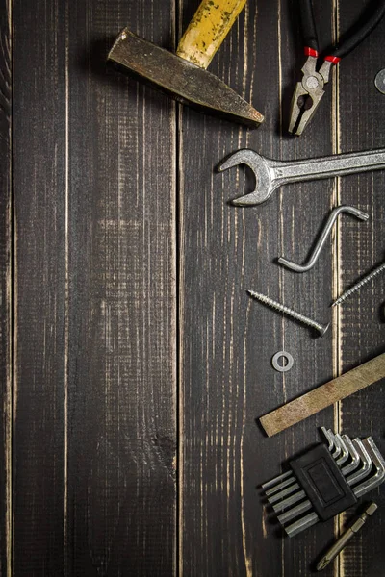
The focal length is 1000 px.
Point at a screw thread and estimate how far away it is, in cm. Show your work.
Pixel: (289, 312)
Edge pixels: (247, 290), (326, 330)
Size in the image = sqrt((326 - 247)^2 + (330 - 290)^2) = 89 px
True size ≈ 5.4 cm
Distance = focal length * true size / size in the image = 1000 * 5.4 / 89 = 60.7 cm
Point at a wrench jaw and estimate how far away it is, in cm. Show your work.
Pixel: (259, 176)
Edge pixels: (239, 150), (264, 201)
Size in the image = sqrt((264 - 239)^2 + (201 - 150)^2) = 57 px
True size ≈ 3.5 cm
Distance = focal length * true size / size in the image = 1000 * 3.5 / 57 = 61.4 cm
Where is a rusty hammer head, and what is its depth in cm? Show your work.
Pixel: (181, 79)
Edge pixels: (114, 44), (260, 121)
Size in the image = sqrt((260 - 114)^2 + (121 - 44)^2) = 165 px
True size ≈ 9.8 cm
Distance = focal length * true size / size in the image = 1000 * 9.8 / 165 = 59.4 cm
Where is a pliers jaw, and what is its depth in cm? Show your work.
Pixel: (308, 94)
Edge pixels: (295, 134), (316, 57)
Size in the image = sqrt((316 - 295)^2 + (134 - 57)^2) = 80 px
True size ≈ 4.9 cm
Distance = focal length * true size / size in the image = 1000 * 4.9 / 80 = 61.2 cm
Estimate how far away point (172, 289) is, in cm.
62.1
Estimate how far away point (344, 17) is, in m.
0.625
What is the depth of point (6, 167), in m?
0.617
